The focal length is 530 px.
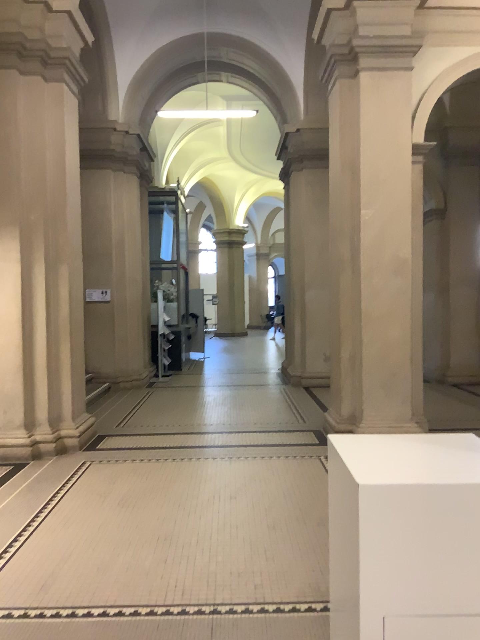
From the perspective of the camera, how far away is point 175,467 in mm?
4977

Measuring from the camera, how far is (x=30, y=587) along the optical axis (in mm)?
2928

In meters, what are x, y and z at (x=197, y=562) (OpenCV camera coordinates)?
(-0.25, 1.51, 3.21)

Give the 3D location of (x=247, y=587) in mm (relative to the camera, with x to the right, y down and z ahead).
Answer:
(47, 1511, 2922)

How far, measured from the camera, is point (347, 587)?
1.94 meters

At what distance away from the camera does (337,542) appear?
2.03 m

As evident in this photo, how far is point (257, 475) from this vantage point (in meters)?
4.70

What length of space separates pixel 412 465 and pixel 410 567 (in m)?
0.33

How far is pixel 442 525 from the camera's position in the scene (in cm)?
163

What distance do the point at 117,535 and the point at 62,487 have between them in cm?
112

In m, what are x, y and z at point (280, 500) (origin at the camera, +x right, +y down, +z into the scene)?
(0.32, 1.45, 4.12)

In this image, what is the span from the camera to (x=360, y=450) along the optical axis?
1973mm

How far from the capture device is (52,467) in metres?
5.00

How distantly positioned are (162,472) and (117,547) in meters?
1.45

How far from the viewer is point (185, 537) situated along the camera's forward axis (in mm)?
3541
